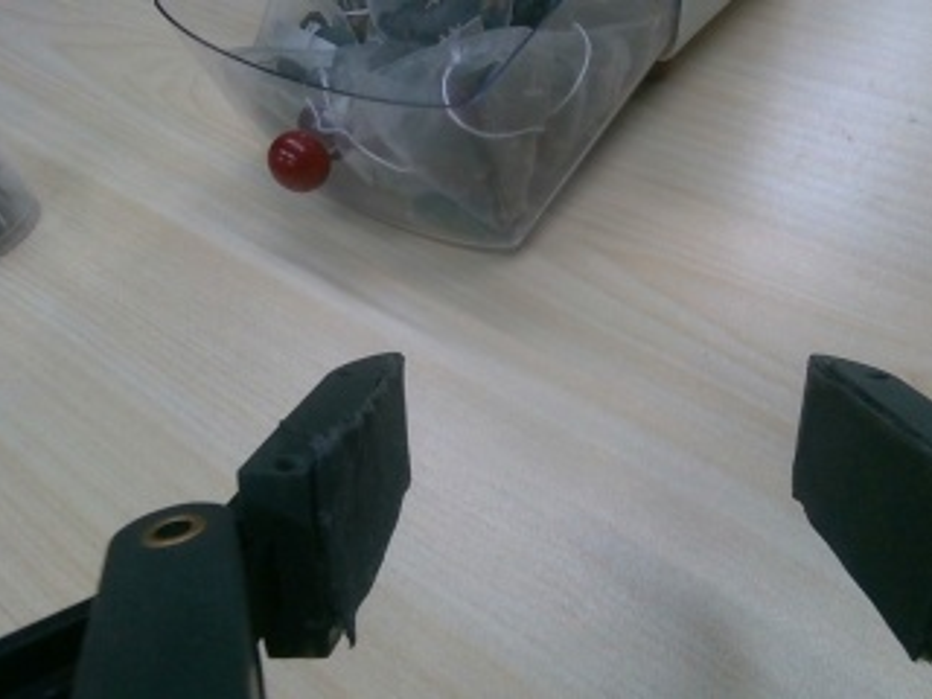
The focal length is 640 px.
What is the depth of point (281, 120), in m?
0.184
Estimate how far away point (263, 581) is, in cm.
6.8
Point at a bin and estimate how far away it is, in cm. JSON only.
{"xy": [438, 100], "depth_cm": 15.5}
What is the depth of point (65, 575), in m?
0.148
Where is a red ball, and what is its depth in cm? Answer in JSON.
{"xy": [295, 161], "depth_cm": 18.0}
